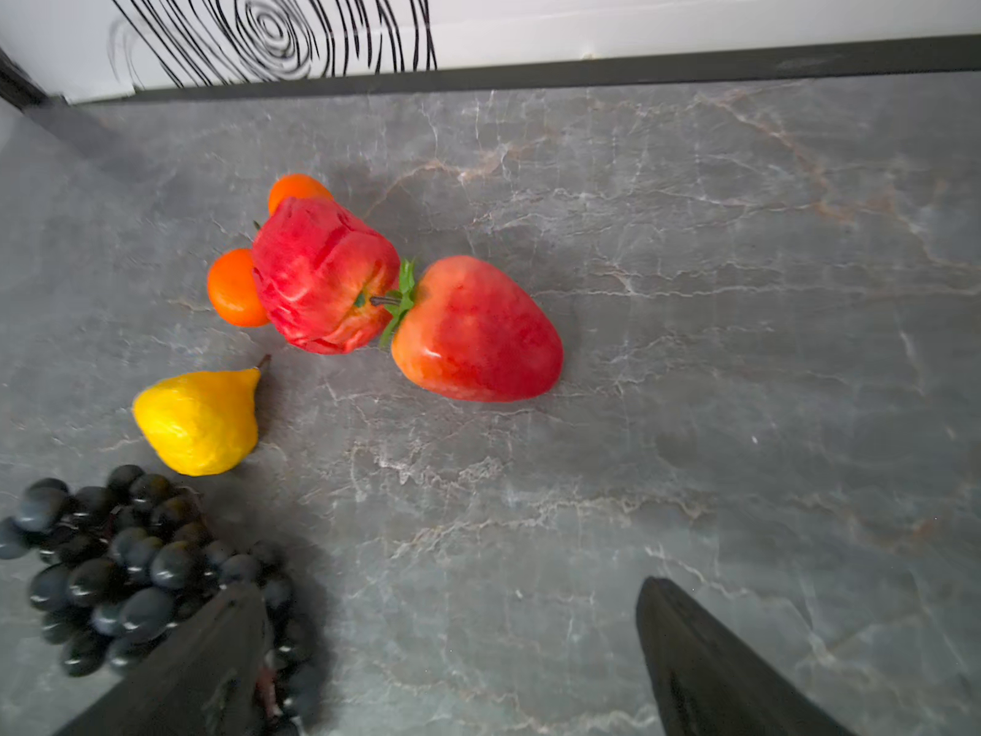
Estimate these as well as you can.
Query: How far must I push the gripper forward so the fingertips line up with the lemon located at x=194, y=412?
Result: 10.4 centimeters
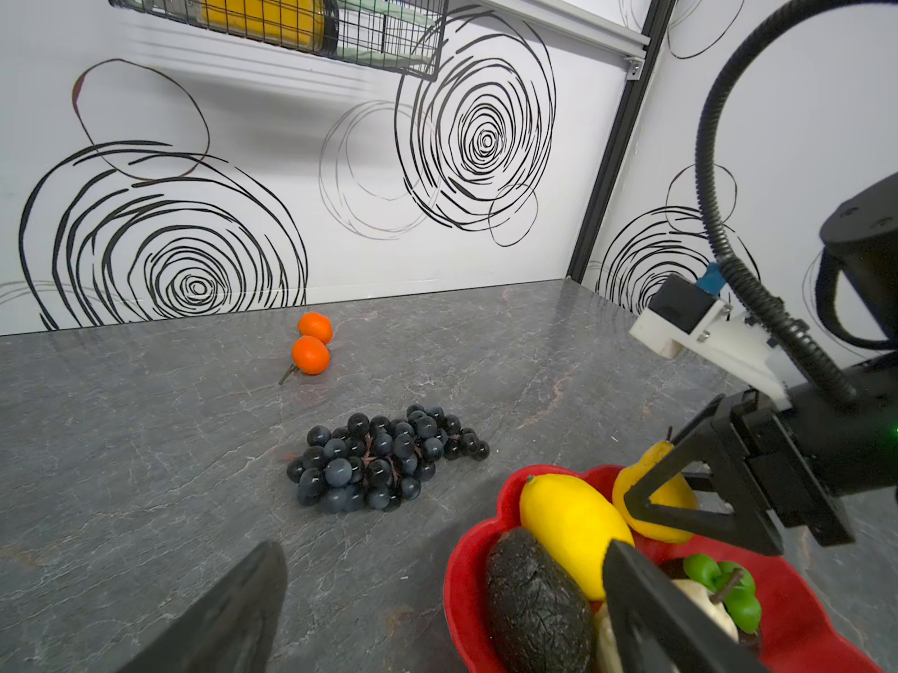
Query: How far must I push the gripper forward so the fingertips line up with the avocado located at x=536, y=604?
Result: 6.0 centimeters
